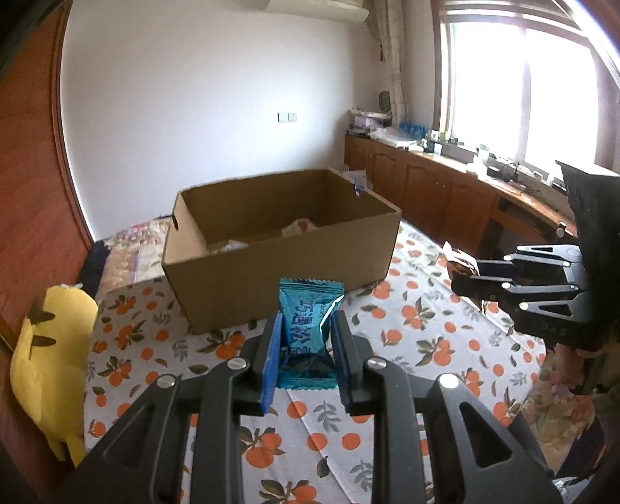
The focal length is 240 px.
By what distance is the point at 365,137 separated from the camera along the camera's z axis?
1.91m

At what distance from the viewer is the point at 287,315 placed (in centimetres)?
12.1

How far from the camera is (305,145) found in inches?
79.18

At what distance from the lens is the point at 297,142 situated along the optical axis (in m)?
1.97

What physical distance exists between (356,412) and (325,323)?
0.06m

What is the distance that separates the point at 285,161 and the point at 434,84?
150.9cm

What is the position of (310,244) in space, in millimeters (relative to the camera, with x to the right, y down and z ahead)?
(2, -14, 269)

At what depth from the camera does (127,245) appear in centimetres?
86.8

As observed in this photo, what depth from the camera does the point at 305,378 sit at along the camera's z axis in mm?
100

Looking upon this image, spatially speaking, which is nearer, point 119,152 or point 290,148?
point 119,152

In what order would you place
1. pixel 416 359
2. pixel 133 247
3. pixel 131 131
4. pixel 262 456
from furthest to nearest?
pixel 131 131, pixel 133 247, pixel 416 359, pixel 262 456

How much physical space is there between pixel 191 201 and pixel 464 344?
509 millimetres

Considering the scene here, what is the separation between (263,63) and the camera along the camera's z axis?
4.703 feet

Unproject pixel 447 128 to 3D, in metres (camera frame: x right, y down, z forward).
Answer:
(1.172, -1.087, 1.539)

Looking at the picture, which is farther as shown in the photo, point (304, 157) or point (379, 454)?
point (304, 157)

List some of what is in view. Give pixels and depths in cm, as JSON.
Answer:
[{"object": "blue snack packet", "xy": [307, 321], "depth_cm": 11.8}, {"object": "open cardboard box", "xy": [271, 267], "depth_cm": 26.4}]

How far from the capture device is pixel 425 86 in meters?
1.44

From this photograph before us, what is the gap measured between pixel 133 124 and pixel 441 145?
7.921 feet
